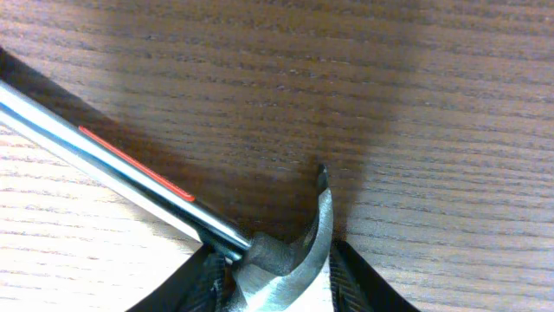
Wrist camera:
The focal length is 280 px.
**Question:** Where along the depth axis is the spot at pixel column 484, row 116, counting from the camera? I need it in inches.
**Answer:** The depth is 3 in.

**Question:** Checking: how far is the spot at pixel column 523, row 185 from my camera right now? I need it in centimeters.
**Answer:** That's 8 cm.

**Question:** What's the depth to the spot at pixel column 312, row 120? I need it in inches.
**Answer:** Its depth is about 3 in.

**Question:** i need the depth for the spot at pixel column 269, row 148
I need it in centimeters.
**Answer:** I'd say 8 cm.

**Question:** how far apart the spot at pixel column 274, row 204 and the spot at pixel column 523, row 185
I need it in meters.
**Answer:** Looks like 0.08 m.

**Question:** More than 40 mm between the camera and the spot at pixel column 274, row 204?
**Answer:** yes

